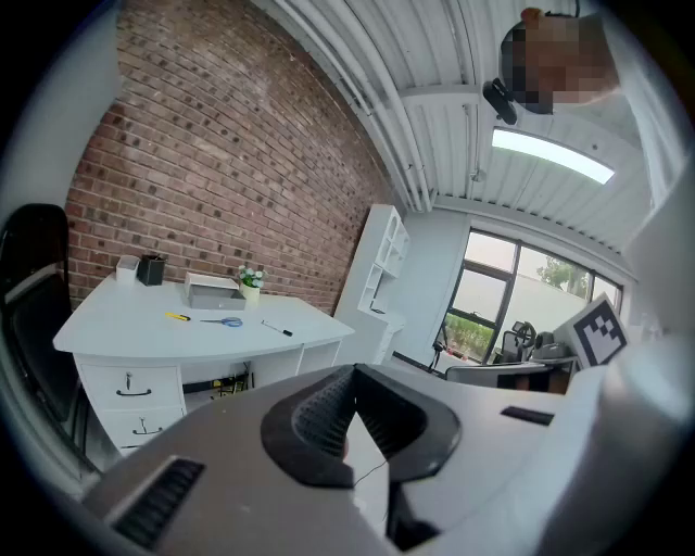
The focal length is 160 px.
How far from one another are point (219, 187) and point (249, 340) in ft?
2.640

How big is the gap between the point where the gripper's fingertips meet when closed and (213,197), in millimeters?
1034

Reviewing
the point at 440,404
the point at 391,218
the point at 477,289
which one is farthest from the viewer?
the point at 477,289

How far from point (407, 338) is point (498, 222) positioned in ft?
7.830

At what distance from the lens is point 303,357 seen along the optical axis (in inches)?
43.71

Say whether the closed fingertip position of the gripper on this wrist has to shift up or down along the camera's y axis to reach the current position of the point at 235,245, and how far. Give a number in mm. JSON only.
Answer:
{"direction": "up", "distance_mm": 259}

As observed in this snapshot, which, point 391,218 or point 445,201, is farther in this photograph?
point 445,201

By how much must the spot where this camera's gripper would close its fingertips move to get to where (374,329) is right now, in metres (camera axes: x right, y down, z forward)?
(0.224, 0.419, 1.422)

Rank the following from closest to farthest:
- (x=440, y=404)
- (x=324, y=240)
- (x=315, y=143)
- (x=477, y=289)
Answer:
(x=440, y=404) → (x=315, y=143) → (x=324, y=240) → (x=477, y=289)

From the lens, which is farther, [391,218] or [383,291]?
[383,291]

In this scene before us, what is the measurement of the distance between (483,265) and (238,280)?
3.184 m

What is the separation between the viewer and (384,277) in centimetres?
270.8

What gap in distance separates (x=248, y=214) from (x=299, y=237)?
42.0 cm

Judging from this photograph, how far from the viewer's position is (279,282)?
3.875ft

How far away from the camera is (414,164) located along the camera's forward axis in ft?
5.358

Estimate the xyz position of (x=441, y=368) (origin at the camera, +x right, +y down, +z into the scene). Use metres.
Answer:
(1.413, 1.365, 2.168)

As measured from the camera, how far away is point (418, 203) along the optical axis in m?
2.347

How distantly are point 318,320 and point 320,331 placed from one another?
0.483 ft

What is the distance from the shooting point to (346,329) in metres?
0.959

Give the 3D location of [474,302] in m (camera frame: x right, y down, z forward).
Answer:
(1.998, 0.352, 2.266)

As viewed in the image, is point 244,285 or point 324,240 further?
point 324,240

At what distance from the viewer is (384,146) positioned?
1.466 meters

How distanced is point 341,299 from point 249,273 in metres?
1.086

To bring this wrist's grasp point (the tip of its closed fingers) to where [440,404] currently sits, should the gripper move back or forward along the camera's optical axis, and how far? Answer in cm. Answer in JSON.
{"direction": "back", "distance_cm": 5.6}

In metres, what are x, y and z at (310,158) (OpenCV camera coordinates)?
(-0.296, -0.910, 1.031)

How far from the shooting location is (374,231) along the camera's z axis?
1686mm

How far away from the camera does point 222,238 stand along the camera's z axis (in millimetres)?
768
